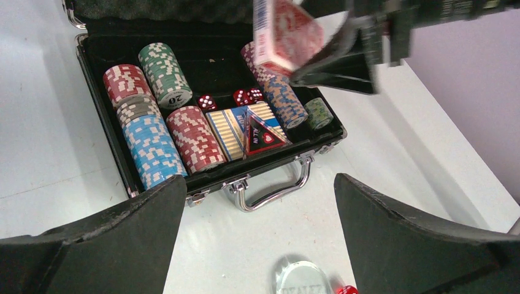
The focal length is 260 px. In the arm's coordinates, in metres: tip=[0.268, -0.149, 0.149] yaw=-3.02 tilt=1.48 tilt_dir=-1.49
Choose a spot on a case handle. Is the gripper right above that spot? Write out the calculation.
Case handle: at (239, 186)
Where the gripper would land: (198, 240)
Gap right in the picture ≈ 0.029 m
Gap up in the picture ≈ 0.051 m
Picture right, in the arm's axes = (cos(yaw), sin(yaw)) = (cos(-3.02), sin(-3.02)) = (-0.993, -0.121)
Picture up, in the arm's axes = (-sin(yaw), cos(yaw)) = (0.121, -0.993)
Move = gap right × picture right + gap up × picture up = 0.029 × (-0.993, -0.121) + 0.051 × (0.121, -0.993) = (-0.023, -0.054) m
Target = tip + move = (0.268, -0.149) + (-0.023, -0.054) = (0.245, -0.203) m
Distance to move = √((-0.023)² + (-0.054)²) = 0.059 m
Lined up (within 0.02 m)? 0.059 ≥ 0.02, so no
